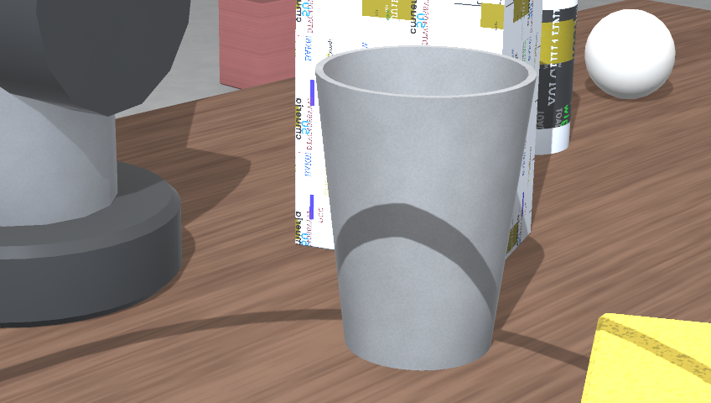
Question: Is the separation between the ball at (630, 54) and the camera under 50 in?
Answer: Yes.

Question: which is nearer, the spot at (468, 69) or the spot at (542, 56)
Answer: Comparing how far the spot at (468, 69) and the spot at (542, 56) are from the camera, the nearer is the spot at (468, 69).

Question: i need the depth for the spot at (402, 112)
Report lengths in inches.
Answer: The picture puts the spot at (402, 112) at a depth of 21.2 in.

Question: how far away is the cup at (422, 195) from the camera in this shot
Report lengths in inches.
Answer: The cup at (422, 195) sits 21.7 in from the camera.

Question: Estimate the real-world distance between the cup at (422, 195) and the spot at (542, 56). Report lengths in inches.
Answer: Straight-line distance, the cup at (422, 195) to the spot at (542, 56): 12.1 in.

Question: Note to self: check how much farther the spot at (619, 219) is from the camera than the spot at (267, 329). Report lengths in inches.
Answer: Along the depth axis, the spot at (619, 219) lies beyond the spot at (267, 329) by 5.3 in.

